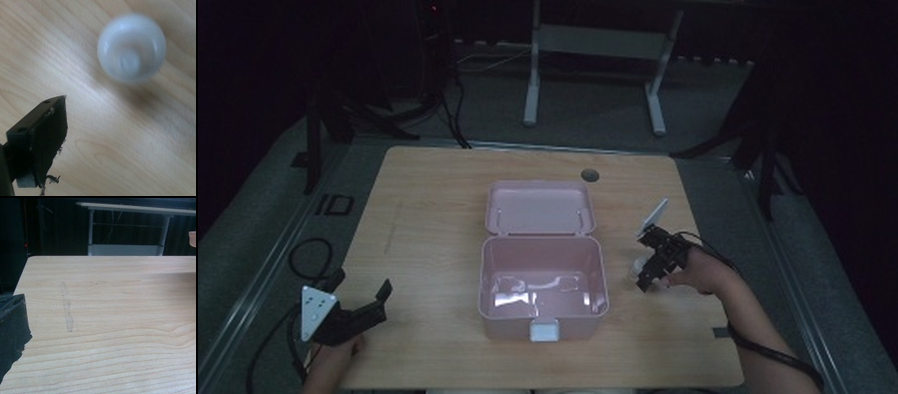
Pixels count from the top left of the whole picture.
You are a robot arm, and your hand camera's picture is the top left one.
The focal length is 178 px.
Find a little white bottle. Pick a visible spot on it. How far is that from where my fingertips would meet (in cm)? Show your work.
Where the fingertips would meet: at (132, 108), depth: about 11.2 cm
Little white bottle: at (131, 48), depth: about 12.5 cm
Ahead = object depth - fingertip depth = 12.5 - 11.2 = 1.3 cm
Right of the fingertips: about 0.1 cm
Down from the fingertips: about -4.1 cm
Distance = sqrt(ahead^2 + right^2 + down^2) = sqrt(1.3^2 + 0.1^2 + (-4.1)^2) = 4.3 cm
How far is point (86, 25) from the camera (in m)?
0.123
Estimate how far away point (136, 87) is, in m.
0.135
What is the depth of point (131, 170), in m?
0.161
